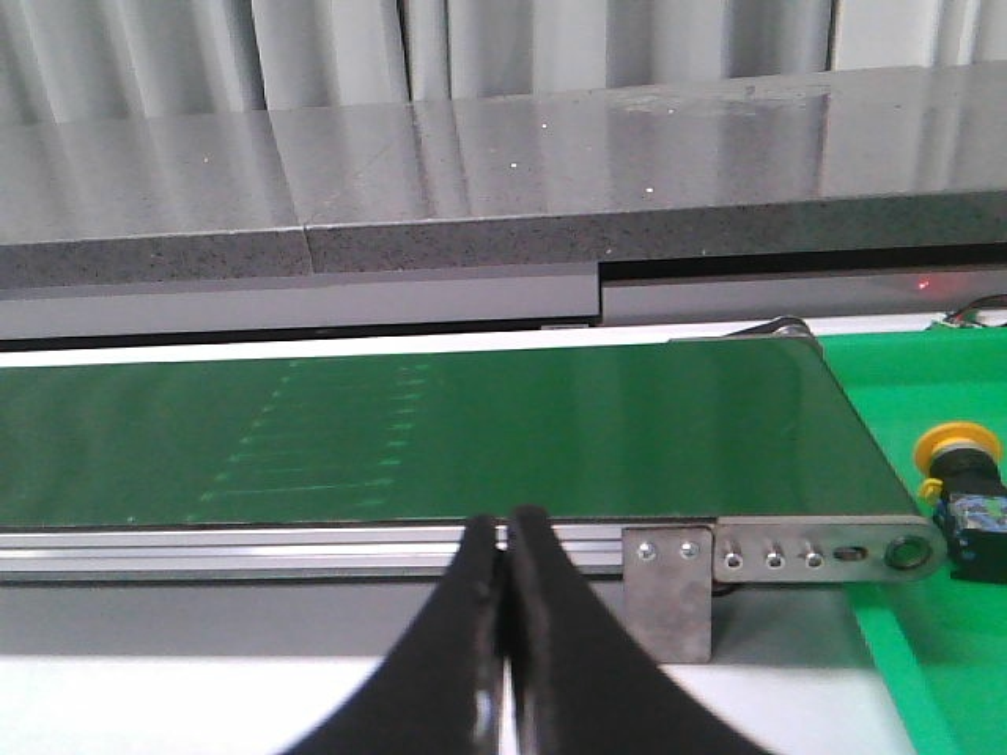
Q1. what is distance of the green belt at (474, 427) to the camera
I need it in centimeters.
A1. 36.5

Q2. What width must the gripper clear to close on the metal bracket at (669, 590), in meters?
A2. 0.033

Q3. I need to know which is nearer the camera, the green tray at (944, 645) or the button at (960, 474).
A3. green tray

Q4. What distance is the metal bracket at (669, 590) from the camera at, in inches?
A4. 11.9

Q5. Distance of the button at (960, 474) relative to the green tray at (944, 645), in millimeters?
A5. 88

